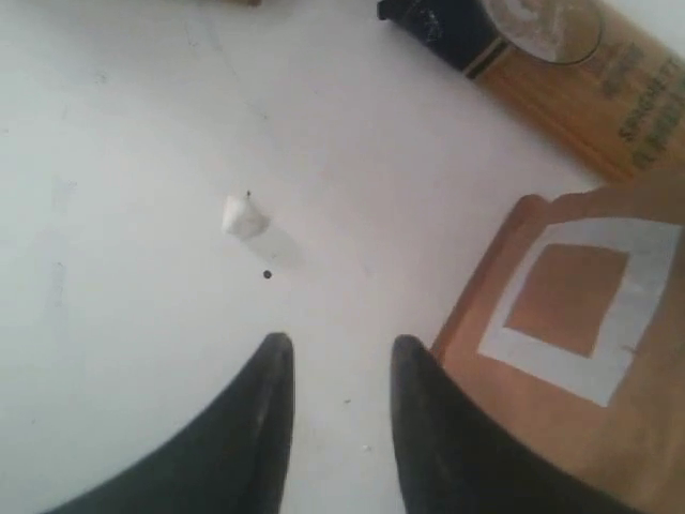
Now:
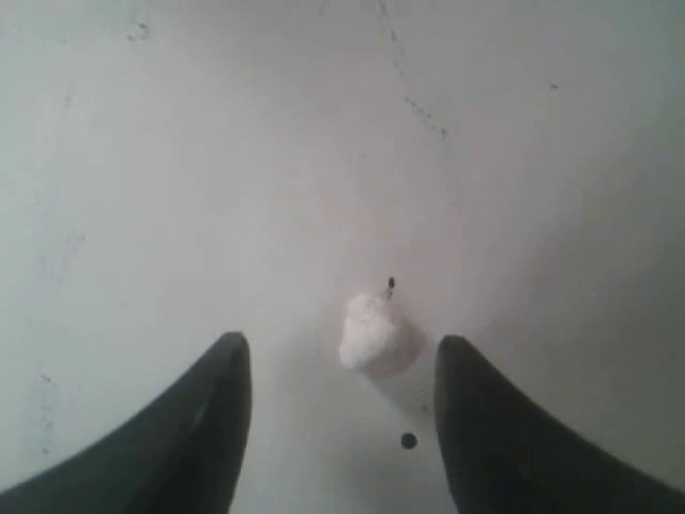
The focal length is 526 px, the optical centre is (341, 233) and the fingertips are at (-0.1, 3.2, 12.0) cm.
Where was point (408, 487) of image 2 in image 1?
[269, 299]
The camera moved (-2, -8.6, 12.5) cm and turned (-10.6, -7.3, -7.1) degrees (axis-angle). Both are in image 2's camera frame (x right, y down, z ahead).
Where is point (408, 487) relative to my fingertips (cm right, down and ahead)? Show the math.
In image 1: (269, 299)
Lens distortion: small
With the camera's turn undone = (269, 299) rotated by (10.6, 7.3, 7.1) degrees = (335, 196)
Shift in y = 196 - 487 = -291 px
Pixels from centre = 196 - 233 = -37 px
Depth = (focal length · move down - pixels from centre · move ahead) / shift = (526 · (-8.6) - (-37) · 12.5) / (-291) = (-4523.6 - (-462.5)) / (-291) = -4061.1 / (-291) = 14.0 cm
Right of the camera = (x - centre x) · depth / focal length = (408 - 341) · 14.0 / 526 = 1.8 cm
Down from the camera = (y - centre y) · depth / focal length = (487 - 233) · 14.0 / 526 = 6.8 cm
From the fingertips = (right, down, depth) - fingertips = (1.8, 6.8, 14.0) - (-0.1, 3.2, 12.0) = (1.9, 3.6, 2.0) cm
Between the fingers? no
